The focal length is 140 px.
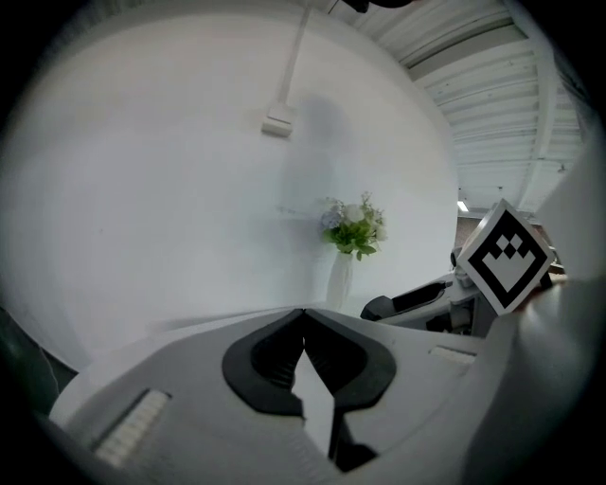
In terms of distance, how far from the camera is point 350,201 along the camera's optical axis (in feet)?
1.628

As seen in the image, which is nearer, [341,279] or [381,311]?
[381,311]

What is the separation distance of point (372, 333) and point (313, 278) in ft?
1.397

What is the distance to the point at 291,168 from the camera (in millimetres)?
400

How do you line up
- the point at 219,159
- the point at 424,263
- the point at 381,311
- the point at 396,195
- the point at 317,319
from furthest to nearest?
the point at 424,263 > the point at 396,195 > the point at 219,159 > the point at 381,311 > the point at 317,319

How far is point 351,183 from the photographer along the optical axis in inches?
19.18

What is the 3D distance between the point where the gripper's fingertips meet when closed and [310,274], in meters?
0.371

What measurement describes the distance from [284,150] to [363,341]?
0.465 m

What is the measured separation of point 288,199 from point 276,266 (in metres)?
0.207

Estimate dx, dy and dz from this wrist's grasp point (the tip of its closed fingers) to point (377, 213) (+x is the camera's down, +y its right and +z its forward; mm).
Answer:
(-123, 182, 222)

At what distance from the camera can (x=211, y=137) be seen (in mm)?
303

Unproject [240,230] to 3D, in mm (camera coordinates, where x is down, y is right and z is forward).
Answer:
(-29, -168, 375)

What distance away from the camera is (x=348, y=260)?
0.393m

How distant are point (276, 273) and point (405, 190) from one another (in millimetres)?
736

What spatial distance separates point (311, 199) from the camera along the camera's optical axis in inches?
17.27

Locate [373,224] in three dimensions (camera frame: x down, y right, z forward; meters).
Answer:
(-0.042, 0.176, 0.327)

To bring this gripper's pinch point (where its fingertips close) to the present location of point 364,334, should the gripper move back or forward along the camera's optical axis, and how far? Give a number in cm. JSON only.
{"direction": "back", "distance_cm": 4.3}

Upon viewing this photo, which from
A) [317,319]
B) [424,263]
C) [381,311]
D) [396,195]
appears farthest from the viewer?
[424,263]

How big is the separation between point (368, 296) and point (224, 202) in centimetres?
68.7

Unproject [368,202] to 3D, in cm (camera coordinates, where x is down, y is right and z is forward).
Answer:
(-15.6, 26.7, 53.0)

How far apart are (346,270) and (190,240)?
43.7 cm

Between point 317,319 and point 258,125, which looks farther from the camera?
point 258,125

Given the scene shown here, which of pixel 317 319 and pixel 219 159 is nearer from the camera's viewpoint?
pixel 317 319

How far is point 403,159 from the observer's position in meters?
0.592

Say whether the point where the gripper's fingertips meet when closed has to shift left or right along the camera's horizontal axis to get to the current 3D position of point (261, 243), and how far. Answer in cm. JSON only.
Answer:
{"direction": "left", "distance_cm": 12.4}

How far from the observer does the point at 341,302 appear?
0.399 metres

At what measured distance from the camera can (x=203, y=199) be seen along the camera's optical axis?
326mm
